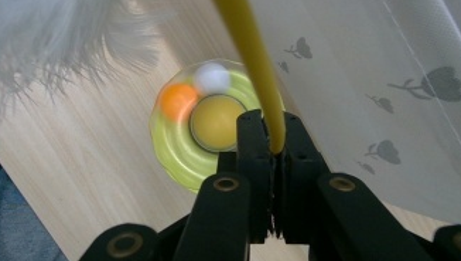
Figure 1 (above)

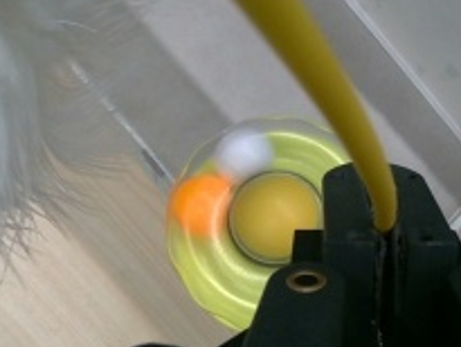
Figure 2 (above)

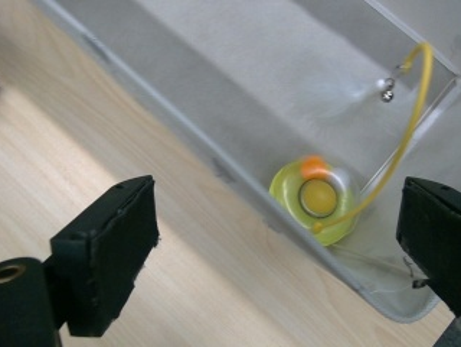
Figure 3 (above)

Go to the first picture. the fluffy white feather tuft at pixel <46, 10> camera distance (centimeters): 26.9
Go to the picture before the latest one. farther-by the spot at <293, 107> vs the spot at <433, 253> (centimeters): 41.0
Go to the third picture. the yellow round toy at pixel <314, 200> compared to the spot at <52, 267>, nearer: spot at <52, 267>
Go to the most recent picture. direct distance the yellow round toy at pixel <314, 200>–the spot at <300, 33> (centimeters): 20.4
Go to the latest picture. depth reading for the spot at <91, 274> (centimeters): 6.5
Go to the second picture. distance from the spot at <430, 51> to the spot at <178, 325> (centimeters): 35.1
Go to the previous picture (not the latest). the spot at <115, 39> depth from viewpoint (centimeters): 48.6
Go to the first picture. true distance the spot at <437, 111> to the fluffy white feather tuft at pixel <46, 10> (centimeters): 30.9
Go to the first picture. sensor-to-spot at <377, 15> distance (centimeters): 15.3
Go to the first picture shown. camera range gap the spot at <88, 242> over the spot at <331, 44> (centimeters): 9.0
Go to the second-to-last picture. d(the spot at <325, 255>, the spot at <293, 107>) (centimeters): 41.3
